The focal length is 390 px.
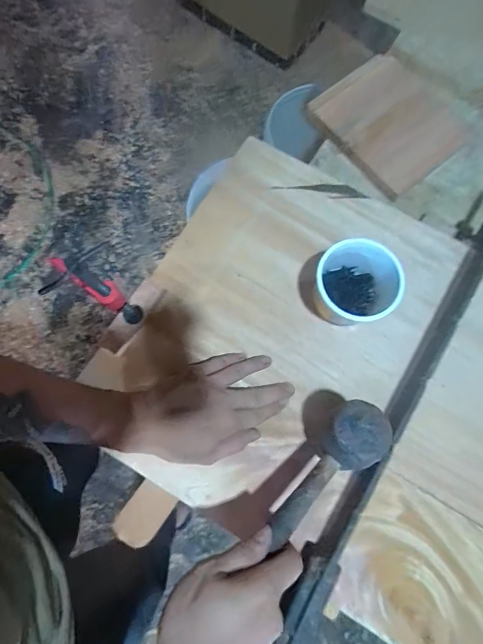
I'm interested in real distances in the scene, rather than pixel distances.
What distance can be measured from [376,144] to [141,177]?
107.7 centimetres

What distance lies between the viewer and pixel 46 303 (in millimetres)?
1355

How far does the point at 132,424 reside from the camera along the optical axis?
0.387 meters

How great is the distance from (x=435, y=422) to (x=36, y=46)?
1995 mm

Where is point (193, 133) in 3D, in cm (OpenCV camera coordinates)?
(-19.1, -75.1, 154.6)

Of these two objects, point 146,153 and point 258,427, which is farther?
point 146,153

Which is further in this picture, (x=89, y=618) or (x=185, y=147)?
(x=185, y=147)

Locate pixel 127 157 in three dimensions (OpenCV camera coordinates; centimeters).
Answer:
(-43.3, -62.8, 147.7)

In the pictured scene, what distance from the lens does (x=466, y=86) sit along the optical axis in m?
0.662

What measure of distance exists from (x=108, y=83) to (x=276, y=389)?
161.1cm

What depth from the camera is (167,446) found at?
397 millimetres

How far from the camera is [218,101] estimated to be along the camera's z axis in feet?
5.191

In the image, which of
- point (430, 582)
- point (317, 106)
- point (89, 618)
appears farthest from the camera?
point (317, 106)

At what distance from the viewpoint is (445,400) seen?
48.3 centimetres

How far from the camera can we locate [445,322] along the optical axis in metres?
0.465

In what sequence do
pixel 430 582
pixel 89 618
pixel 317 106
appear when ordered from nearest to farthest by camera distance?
pixel 430 582 → pixel 89 618 → pixel 317 106

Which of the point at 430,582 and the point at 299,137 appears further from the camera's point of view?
the point at 299,137

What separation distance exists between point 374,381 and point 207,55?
1.653 m

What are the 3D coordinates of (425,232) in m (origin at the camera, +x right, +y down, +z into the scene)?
(0.254, -0.125, 0.537)

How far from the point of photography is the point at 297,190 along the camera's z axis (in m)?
0.536

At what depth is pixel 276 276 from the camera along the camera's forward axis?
0.510m

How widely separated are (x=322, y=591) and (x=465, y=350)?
328 millimetres

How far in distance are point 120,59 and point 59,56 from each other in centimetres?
26.6
